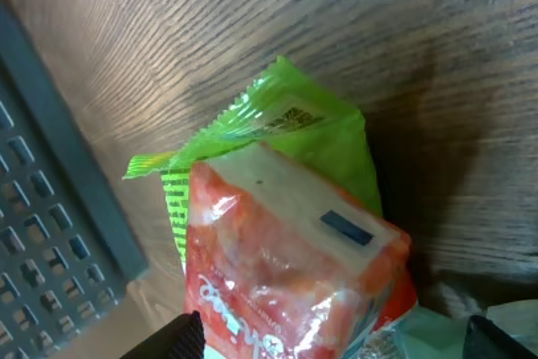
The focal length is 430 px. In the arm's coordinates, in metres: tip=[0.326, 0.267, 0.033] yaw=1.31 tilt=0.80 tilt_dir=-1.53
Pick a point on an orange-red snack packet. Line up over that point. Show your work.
Orange-red snack packet: pixel (297, 257)
Spot straight below the gripper: (331, 335)
Offset right in the picture ~ -0.008 m
Offset up in the picture ~ 0.020 m
Picture right, in the arm's axes = (cos(yaw), sin(yaw)) = (cos(1.31), sin(1.31)) = (0.258, 0.966)
Picture up, in the arm's axes = (-sin(yaw), cos(yaw)) = (-0.966, 0.258)
Move = offset right * picture right + offset up * picture up = -0.008 * (0.258, 0.966) + 0.020 * (-0.966, 0.258) = (-0.021, -0.003) m
New position = tip + move = (0.326, 0.267) + (-0.021, -0.003) = (0.305, 0.264) m
Length of the move = sqrt((-0.021)**2 + (-0.003)**2) = 0.021 m
Lined up before the move (within 0.02 m)? 0.021 >= 0.02, so no
